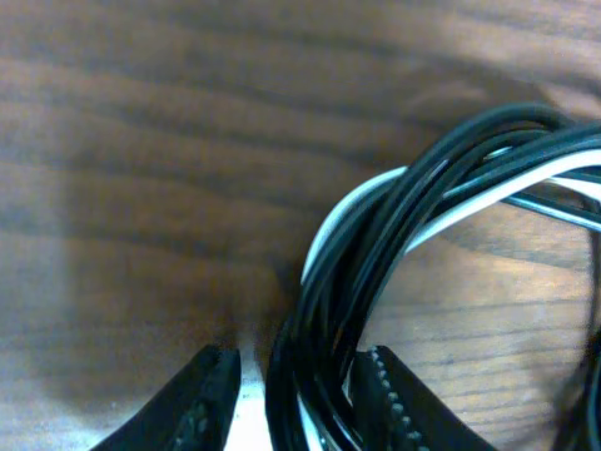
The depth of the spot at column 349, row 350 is 4 inches.
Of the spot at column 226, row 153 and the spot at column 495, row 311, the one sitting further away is the spot at column 495, row 311.
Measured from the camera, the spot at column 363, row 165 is 4 inches away.
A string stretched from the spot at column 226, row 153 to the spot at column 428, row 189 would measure 2 inches.
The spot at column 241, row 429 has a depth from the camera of 4 inches.
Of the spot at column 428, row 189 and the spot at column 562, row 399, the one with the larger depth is the spot at column 562, row 399.
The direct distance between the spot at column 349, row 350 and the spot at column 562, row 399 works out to 3 inches.
